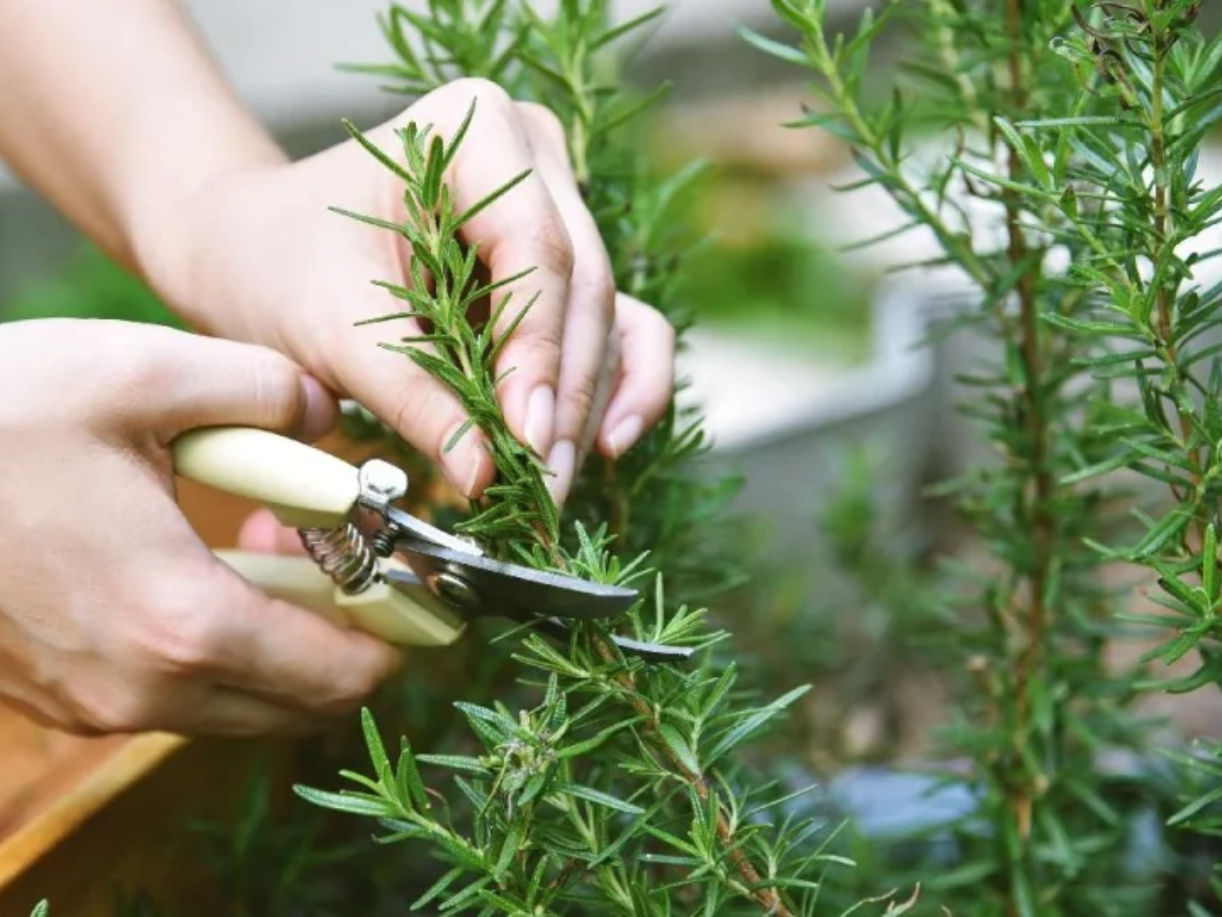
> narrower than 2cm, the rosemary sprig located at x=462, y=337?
no
